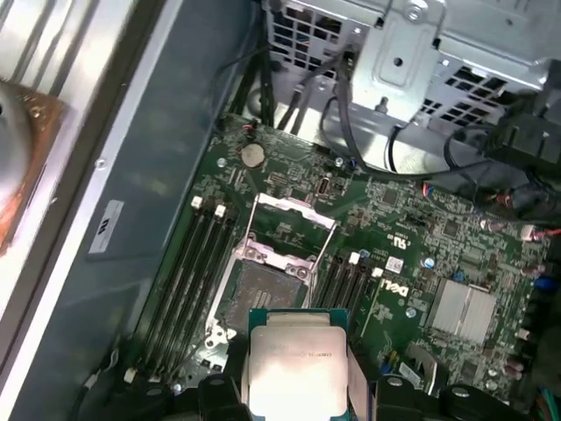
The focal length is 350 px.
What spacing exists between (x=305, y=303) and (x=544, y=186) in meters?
0.201

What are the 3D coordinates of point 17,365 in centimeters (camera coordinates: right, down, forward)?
(-10.9, 6.3, 14.3)

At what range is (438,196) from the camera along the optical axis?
29.9cm

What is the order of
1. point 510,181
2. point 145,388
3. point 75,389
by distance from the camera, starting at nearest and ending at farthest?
point 145,388, point 75,389, point 510,181

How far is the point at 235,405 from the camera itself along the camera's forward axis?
0.094m

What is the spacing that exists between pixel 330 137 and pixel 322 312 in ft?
0.644

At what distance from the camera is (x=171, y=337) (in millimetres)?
287

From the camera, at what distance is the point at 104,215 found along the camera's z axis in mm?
180

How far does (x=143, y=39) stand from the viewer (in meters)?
0.154

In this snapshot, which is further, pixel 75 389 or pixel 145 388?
pixel 75 389

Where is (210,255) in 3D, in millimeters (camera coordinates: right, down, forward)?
(-57, 35, 293)

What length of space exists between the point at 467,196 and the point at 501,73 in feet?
0.374

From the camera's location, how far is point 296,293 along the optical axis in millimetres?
289

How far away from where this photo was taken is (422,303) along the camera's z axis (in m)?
0.291

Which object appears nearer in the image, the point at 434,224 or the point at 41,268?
the point at 41,268

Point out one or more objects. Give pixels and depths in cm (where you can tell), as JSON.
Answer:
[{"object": "green motherboard", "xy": [412, 220], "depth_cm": 29.4}, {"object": "cpu cover", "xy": [275, 203]}]

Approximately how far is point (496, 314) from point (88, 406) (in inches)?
12.92

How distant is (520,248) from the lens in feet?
0.967
